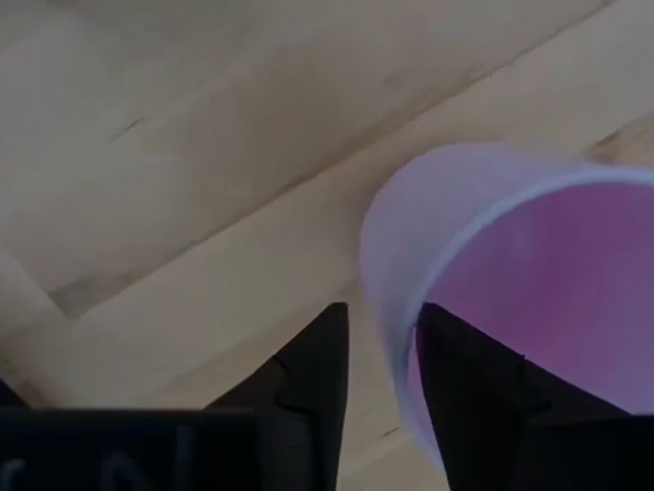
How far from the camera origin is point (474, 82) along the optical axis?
0.174 m

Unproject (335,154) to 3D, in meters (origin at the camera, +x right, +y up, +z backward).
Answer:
(0.004, 0.037, -0.181)

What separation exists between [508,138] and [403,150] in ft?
0.148

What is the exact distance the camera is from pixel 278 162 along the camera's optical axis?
0.180 meters

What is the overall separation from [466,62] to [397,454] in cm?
20.0

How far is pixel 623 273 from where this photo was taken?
0.441ft

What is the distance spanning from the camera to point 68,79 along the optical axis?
0.163 meters

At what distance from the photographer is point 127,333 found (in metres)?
0.201

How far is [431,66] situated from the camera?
17.1 cm

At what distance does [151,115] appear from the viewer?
0.555 feet

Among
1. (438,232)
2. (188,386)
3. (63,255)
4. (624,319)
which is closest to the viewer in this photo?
(438,232)

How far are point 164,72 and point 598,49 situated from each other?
171 mm

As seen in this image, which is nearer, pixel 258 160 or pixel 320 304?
pixel 258 160

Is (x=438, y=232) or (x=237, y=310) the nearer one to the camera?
(x=438, y=232)

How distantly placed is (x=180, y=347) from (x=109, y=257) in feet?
0.168

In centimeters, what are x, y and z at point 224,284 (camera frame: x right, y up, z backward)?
(-4.5, -1.7, -19.6)

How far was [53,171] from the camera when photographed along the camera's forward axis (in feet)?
0.570

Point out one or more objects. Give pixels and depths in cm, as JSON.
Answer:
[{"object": "mug wall", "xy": [394, 293], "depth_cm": 11.4}]
